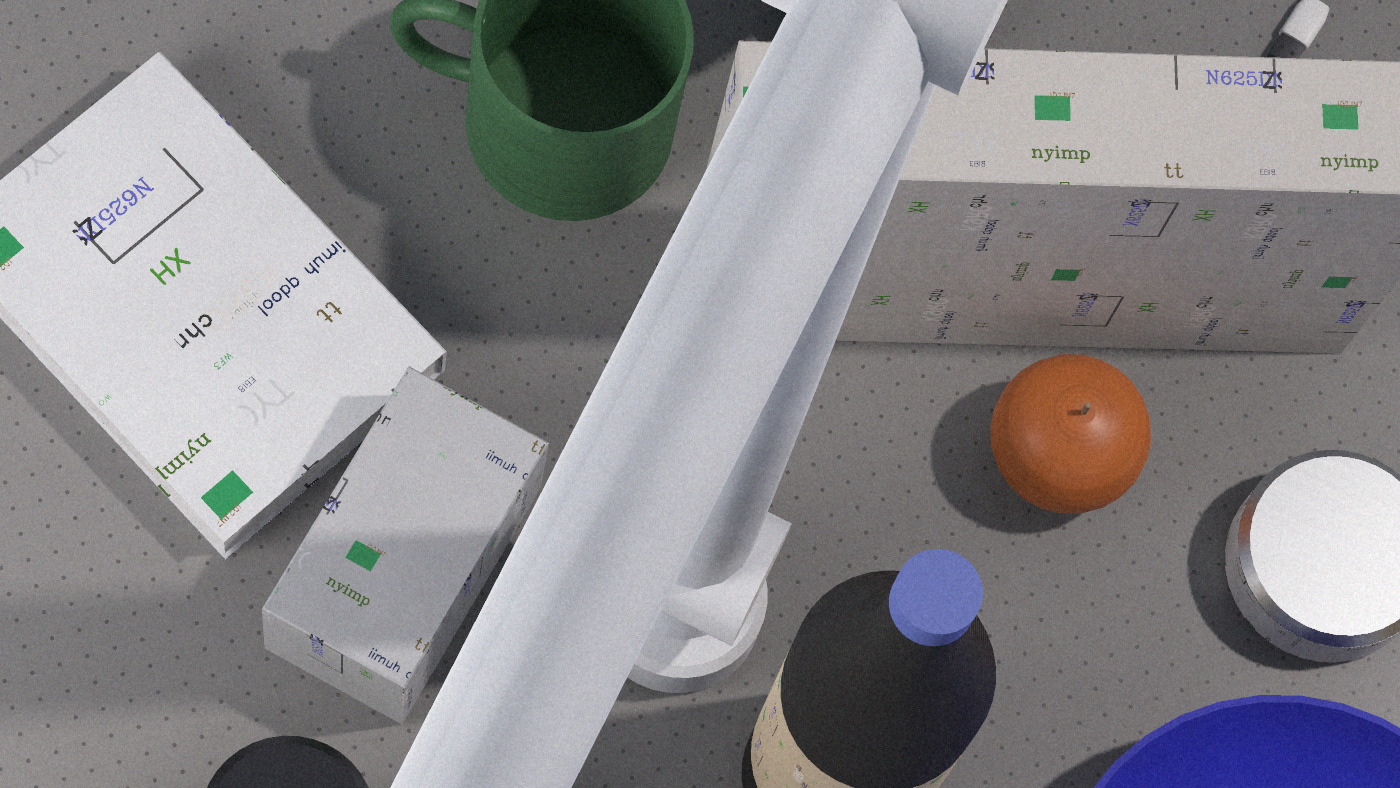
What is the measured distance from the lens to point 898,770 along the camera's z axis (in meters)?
1.45

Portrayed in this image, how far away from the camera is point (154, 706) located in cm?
162.7

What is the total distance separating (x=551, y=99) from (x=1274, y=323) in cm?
32.3

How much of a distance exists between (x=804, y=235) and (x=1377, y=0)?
31.36 inches

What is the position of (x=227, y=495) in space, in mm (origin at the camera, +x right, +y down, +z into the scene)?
(-193, 41, 1628)

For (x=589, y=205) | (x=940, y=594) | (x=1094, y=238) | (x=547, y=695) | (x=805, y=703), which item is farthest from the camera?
(x=589, y=205)

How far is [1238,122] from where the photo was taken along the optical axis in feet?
5.03

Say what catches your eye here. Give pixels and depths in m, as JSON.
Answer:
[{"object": "plug", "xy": [1300, 29], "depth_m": 1.754}, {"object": "can", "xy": [1320, 556], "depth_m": 1.653}]

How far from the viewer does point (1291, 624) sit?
5.398 feet

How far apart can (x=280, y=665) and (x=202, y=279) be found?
0.16m

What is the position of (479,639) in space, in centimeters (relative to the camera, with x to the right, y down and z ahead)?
(-5.7, 6.3, 102.5)

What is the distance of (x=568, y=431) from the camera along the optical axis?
1.68 m

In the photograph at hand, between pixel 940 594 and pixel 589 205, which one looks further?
pixel 589 205

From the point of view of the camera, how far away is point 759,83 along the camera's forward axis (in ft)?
3.43

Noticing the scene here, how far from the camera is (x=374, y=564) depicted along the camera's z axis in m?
1.58

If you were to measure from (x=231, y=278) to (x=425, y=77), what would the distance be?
13.3 centimetres

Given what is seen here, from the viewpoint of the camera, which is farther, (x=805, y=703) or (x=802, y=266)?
(x=805, y=703)

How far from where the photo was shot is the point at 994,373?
1702 mm
